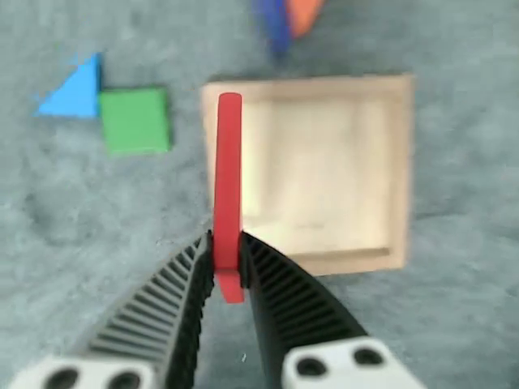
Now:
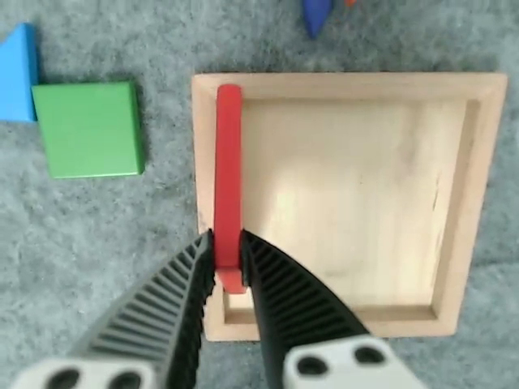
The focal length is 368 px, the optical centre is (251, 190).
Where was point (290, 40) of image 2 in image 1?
[270, 57]
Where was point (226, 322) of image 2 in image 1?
hidden
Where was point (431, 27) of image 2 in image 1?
[362, 46]
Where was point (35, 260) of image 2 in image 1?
[89, 220]
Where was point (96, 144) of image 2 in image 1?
[140, 130]
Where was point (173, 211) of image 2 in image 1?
[192, 182]
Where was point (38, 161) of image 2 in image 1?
[98, 146]
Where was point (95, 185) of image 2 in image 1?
[136, 163]
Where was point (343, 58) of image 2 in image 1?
[306, 68]
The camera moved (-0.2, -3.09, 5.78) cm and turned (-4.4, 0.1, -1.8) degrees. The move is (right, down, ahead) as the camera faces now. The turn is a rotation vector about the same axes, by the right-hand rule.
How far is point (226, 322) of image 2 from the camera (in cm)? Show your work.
In image 1: hidden, so can't triangulate
Depth ≈ 15.4 cm
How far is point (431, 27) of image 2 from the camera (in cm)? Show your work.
In image 1: (362, 46)
Lens distortion: small
Corrected for the turn = (362, 46) rotated by (4.4, -0.1, 1.8) degrees = (370, 16)
Shift in x = 370 - 431 = -61 px
Pixels from centre = 370 - 251 = 119 px
Depth = (focal length · move right - pixels from centre · move ahead) / shift = (368 · (-0.2) - 119 · 5.78) / (-61) = (-73.6 - 687.82) / (-61) = -761.42 / (-61) = 12.5 cm
